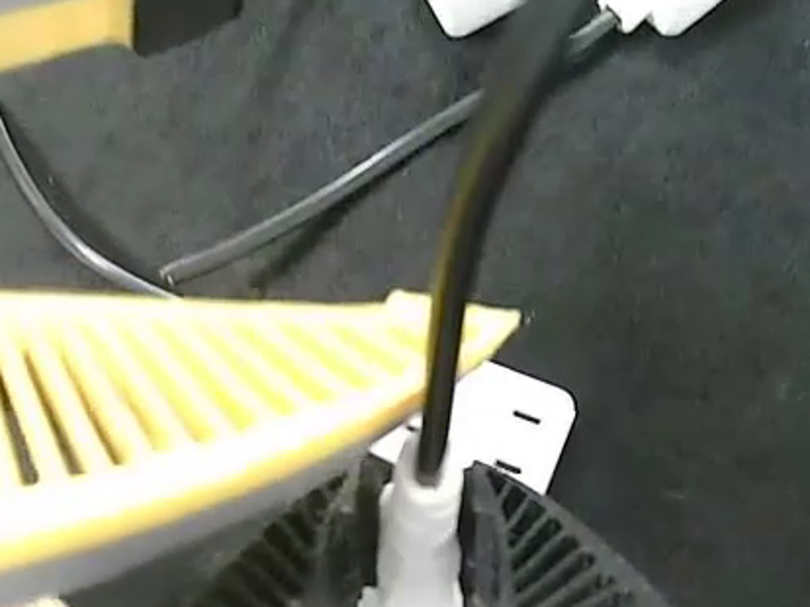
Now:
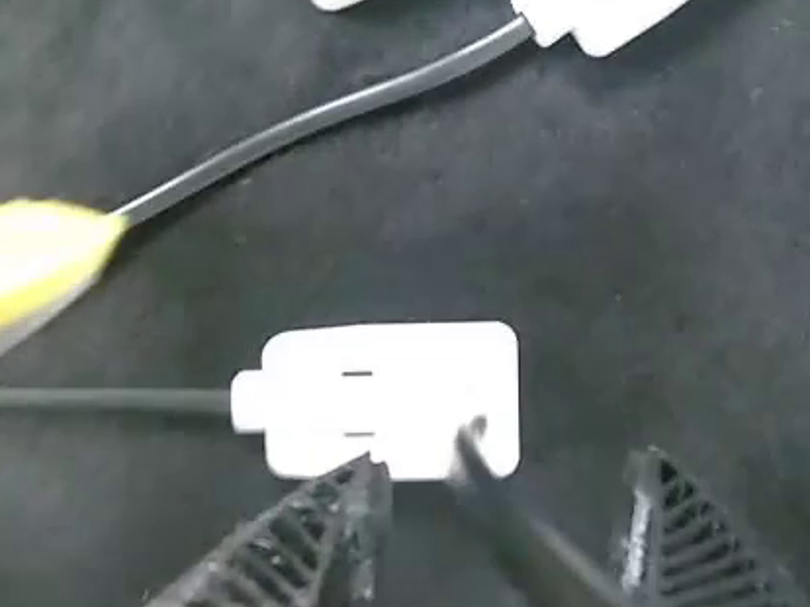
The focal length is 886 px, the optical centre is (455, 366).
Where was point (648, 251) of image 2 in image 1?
[741, 177]
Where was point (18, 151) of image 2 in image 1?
[231, 173]
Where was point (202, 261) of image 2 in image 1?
[375, 235]
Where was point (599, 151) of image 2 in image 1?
[686, 106]
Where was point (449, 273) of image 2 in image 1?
[574, 217]
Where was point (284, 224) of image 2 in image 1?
[437, 198]
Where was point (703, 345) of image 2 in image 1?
[804, 247]
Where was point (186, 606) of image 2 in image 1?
on the gripper
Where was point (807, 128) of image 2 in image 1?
out of view
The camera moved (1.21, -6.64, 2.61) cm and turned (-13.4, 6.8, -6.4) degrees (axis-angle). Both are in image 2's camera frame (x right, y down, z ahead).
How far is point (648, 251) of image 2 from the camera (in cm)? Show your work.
In image 1: (741, 177)
Lens distortion: small
Without the rotation = (741, 177) rotated by (13.4, -6.8, 6.4) degrees = (677, -15)
Disparity in y = -15 - 251 = -266 px
Pixels from centre = -15 - 366 = -381 px
Depth = (focal length · move down - pixels from centre · move ahead) / disparity = (886 · (-6.64) - (-381) · 2.61) / (-266) = (-5883.04 - (-994.41)) / (-266) = -4888.63 / (-266) = 18.4 cm
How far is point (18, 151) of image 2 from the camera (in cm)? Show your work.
In image 1: (231, 173)
Lens distortion: small
Without the rotation = (231, 173) rotated by (13.4, -6.8, 6.4) degrees = (128, -107)
Disparity in y = -107 - 151 = -258 px
Pixels from centre = -107 - 366 = -473 px
Depth = (focal length · move down - pixels from centre · move ahead) / disparity = (886 · (-6.64) - (-473) · 2.61) / (-258) = (-5883.04 - (-1234.53)) / (-258) = -4648.51 / (-258) = 18.0 cm
